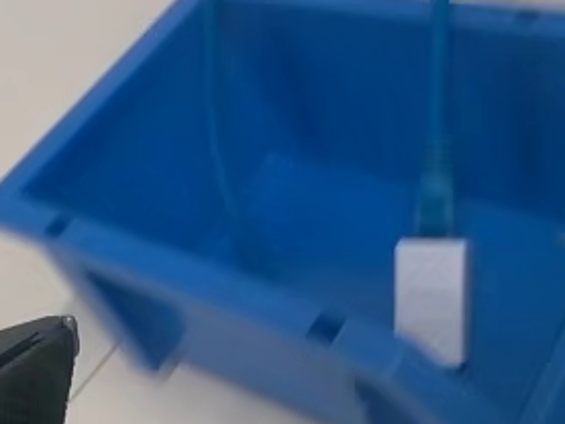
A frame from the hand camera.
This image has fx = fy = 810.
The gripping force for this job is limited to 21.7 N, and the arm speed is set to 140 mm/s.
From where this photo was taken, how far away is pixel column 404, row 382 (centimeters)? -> 17.2cm
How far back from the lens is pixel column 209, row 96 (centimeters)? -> 30.7cm
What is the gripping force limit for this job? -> The gripping force limit is 21.7 N.
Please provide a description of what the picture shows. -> The picture shows a blue plastic bin on a pale surface, with a white rectangular block attached to a teal cable, and part of a dark gripper at the lower left edge.
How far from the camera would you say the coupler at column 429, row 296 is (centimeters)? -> 24.8cm
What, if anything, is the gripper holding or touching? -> The gripper does not appear to be holding or touching anything.
